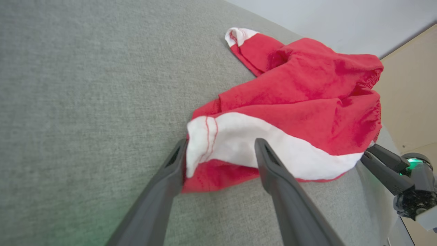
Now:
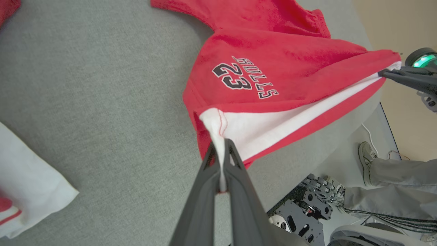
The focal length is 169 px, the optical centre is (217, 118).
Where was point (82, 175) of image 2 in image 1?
out of view
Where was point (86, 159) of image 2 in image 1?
out of view
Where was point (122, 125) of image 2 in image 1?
out of view
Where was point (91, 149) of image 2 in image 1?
out of view
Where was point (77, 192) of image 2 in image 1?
out of view
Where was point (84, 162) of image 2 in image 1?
out of view
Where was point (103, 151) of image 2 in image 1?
out of view
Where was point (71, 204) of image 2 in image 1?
out of view
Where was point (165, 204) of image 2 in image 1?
out of view
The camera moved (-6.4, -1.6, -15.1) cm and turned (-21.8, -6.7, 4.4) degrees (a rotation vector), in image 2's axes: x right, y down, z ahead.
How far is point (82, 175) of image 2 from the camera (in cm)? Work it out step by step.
Match in image 1: out of view, so can't triangulate
Estimated depth ≈ 17.5 cm
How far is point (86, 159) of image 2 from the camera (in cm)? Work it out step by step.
Match in image 1: out of view, so can't triangulate
Estimated depth ≈ 17.8 cm
